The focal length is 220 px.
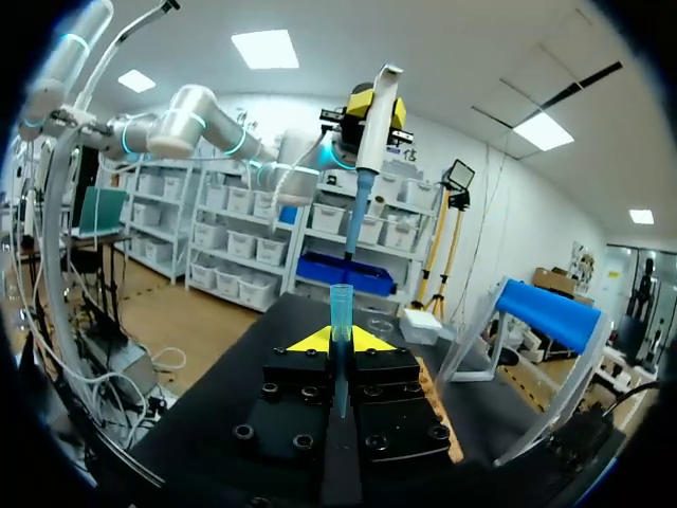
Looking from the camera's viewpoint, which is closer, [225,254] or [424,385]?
[424,385]

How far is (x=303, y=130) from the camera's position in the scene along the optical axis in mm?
428

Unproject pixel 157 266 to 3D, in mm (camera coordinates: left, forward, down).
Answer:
(2308, 2056, 227)

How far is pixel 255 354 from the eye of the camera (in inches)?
15.62

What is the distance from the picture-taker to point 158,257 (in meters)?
2.119

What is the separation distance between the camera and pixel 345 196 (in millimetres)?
2344

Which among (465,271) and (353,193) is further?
(465,271)

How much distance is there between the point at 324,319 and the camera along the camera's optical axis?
667mm

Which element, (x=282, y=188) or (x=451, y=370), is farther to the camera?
(x=282, y=188)

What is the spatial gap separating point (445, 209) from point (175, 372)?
2.397 m

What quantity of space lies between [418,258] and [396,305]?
0.685 metres

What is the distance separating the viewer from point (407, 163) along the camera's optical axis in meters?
2.376

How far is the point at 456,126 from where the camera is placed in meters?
2.234

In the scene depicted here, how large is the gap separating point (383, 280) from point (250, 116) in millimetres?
2574

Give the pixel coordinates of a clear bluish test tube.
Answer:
[341,301]

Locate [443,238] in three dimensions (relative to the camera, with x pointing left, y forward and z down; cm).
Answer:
(-116.3, 240.3, -10.7)

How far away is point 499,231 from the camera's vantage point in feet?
7.871

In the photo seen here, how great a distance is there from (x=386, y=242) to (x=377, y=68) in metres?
1.705

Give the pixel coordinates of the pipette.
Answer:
[371,138]
